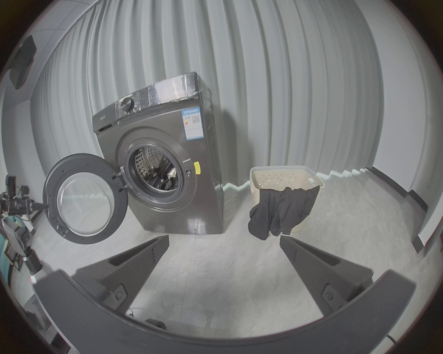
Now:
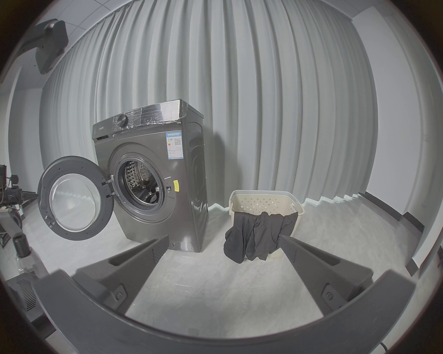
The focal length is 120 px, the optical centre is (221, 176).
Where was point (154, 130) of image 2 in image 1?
[166, 109]
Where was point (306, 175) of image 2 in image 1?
[317, 149]
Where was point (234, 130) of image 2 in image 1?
[243, 106]
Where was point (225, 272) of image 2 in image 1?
[250, 250]
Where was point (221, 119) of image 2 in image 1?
[229, 95]
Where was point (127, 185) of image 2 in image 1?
[139, 175]
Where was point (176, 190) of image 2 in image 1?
[197, 172]
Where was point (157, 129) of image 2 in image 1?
[170, 107]
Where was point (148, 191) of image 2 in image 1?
[160, 178]
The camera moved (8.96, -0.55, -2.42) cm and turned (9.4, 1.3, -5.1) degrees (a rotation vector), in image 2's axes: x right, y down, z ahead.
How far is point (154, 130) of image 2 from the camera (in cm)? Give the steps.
In image 1: (166, 109)
Lens distortion: too large to triangulate
Estimated depth ~ 43.8 cm
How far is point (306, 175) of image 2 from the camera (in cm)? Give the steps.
In image 1: (317, 149)
Lens distortion: too large to triangulate
Estimated depth ~ 102.9 cm
